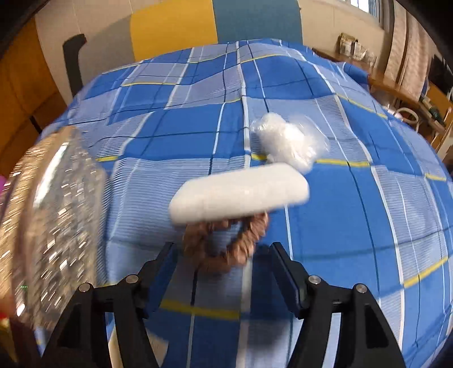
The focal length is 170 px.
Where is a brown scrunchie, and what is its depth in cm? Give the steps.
Location: (241, 248)
Edges: (184, 251), (257, 240)
Apparent size = sqrt((257 - 184)^2 + (251 - 240)^2) = 74 px
Real size: about 5.7 cm
Depth = focal length * real size / apparent size = 170 * 5.7 / 74 = 13.1 cm
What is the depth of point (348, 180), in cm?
16.1
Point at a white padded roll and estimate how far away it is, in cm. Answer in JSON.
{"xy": [246, 192], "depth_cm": 11.1}
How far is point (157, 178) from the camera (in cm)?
18.2
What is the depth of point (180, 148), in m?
0.21
